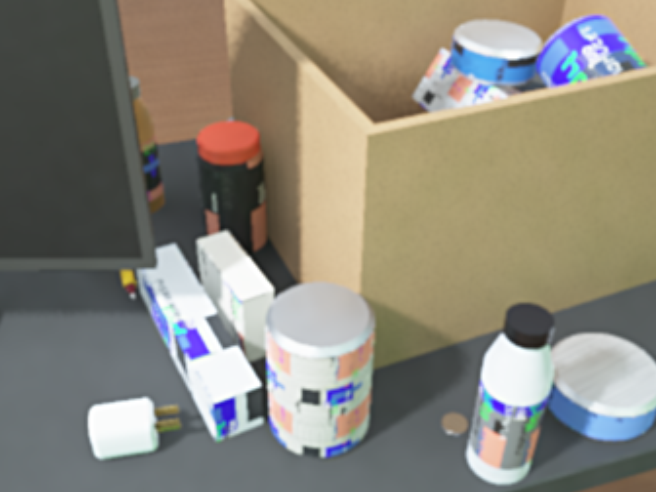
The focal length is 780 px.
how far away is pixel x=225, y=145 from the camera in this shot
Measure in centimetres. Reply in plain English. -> 68.7 cm.
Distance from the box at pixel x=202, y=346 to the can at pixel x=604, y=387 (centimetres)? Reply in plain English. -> I'd say 30.1 cm.
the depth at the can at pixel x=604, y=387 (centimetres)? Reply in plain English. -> Roughly 57.8 cm.
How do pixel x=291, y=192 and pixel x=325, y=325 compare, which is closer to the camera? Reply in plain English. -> Pixel x=325, y=325, it seems.
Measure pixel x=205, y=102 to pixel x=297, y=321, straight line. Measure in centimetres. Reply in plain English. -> I get 192.0 cm.
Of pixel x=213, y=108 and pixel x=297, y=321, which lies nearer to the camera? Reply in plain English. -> Pixel x=297, y=321 sits closer.
